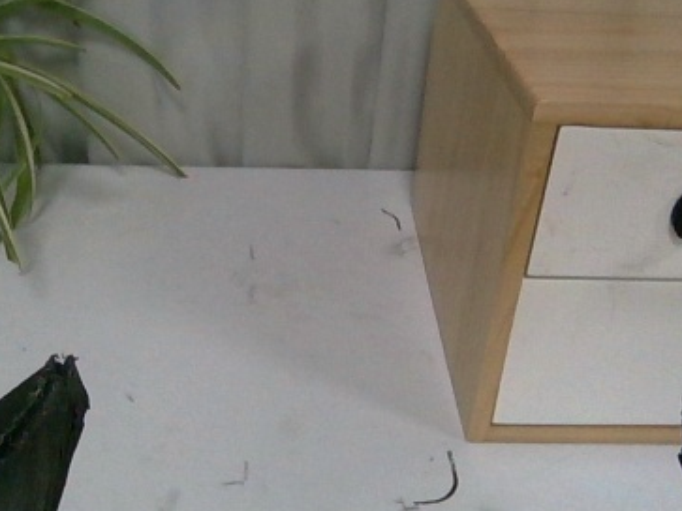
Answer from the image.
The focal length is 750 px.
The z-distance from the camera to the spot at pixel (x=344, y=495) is 40.1 cm.
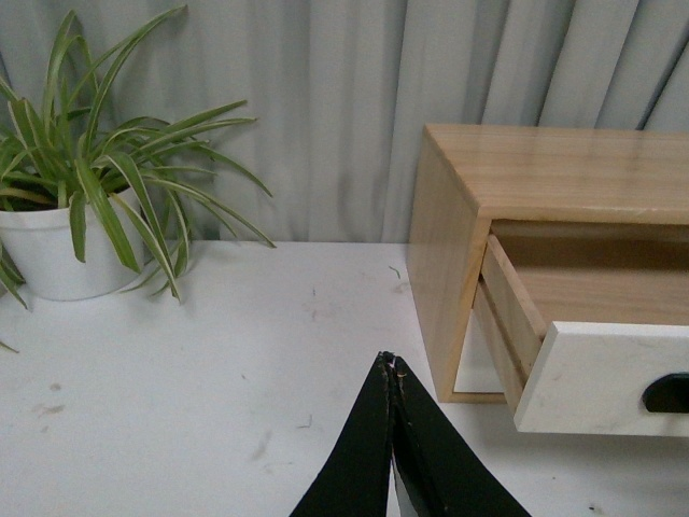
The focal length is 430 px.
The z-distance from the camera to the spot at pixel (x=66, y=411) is 39.7 cm.
